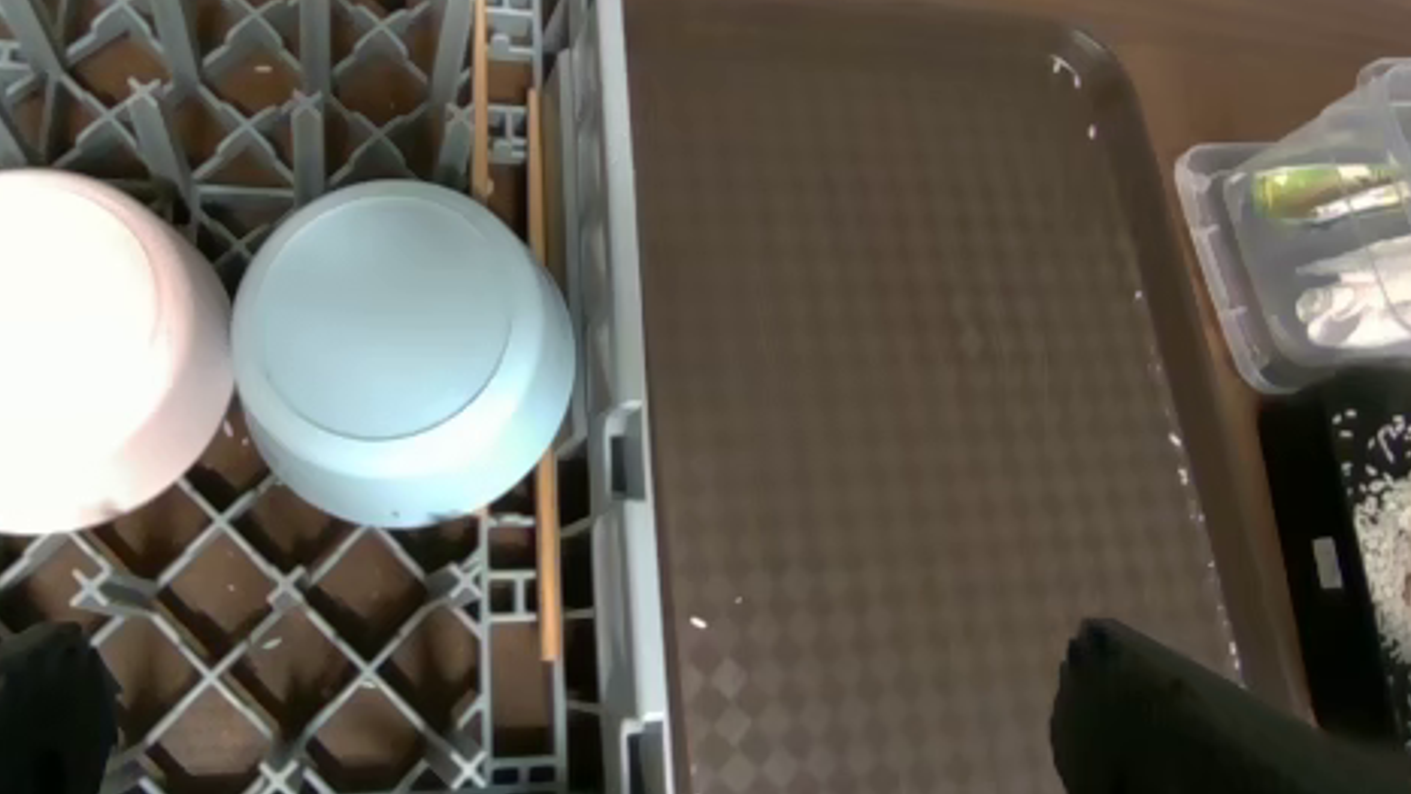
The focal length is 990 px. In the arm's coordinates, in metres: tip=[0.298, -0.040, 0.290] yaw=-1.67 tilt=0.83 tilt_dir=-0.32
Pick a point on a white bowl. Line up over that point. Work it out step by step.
White bowl: pixel (31, 343)
Where the gripper would land: (378, 680)
Offset right in the picture ≈ -0.113 m
Offset up in the picture ≈ 0.091 m
Picture right, in the arm's axes = (cos(yaw), sin(yaw)) = (cos(-1.67), sin(-1.67)) = (-0.099, -0.995)
Picture up, in the arm's axes = (-sin(yaw), cos(yaw)) = (0.995, -0.099)
Move = offset right × picture right + offset up × picture up = -0.113 × (-0.099, -0.995) + 0.091 × (0.995, -0.099) = (0.102, 0.103) m
New position = tip + move = (0.298, -0.040) + (0.102, 0.103) = (0.400, 0.063) m
Length of the move = √(0.102² + 0.103²) = 0.145 m
Lined up to begin with (within 0.02 m)? 0.145 ≥ 0.02, so no
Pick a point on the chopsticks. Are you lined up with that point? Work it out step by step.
Chopsticks: pixel (549, 565)
Where the gripper would land: (378, 680)
Offset right in the picture ≈ 0.060 m
Offset up in the picture ≈ 0.042 m
Picture right, in the arm's axes = (cos(yaw), sin(yaw)) = (cos(-1.67), sin(-1.67)) = (-0.099, -0.995)
Picture up, in the arm's axes = (-sin(yaw), cos(yaw)) = (0.995, -0.099)
Move = offset right × picture right + offset up × picture up = 0.060 × (-0.099, -0.995) + 0.042 × (0.995, -0.099) = (0.036, -0.064) m
New position = tip + move = (0.298, -0.040) + (0.036, -0.064) = (0.334, -0.104) m
Length of the move = √(0.036² + (-0.064)²) = 0.073 m
Lined up (within 0.02 m)? 0.073 ≥ 0.02, so no
